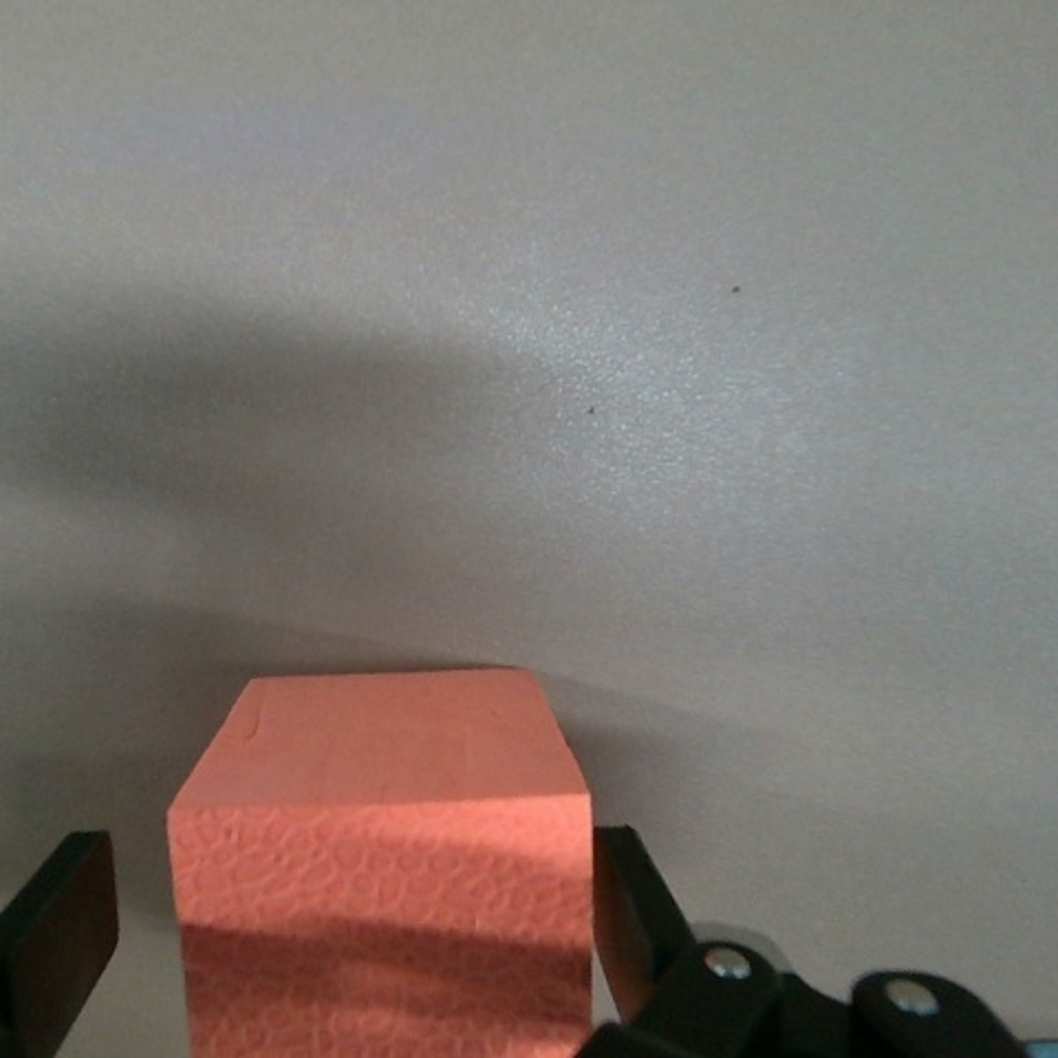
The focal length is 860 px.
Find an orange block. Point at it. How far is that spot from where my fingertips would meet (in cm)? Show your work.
Where the fingertips would meet: at (354, 843), depth ≈ 16.4 cm
Orange block: at (384, 832), depth ≈ 11.8 cm
Forward = object depth - fingertip depth = 11.8 - 16.4 = -4.6 cm
Right of the fingertips ≈ 0.7 cm
Down from the fingertips ≈ -1.8 cm
Straight-line distance = sqrt(forward^2 + right^2 + down^2) = sqrt((-4.6)^2 + 0.7^2 + (-1.8)^2) = 5.0 cm
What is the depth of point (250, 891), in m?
0.119
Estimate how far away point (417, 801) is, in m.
0.118
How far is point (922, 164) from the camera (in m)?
0.163
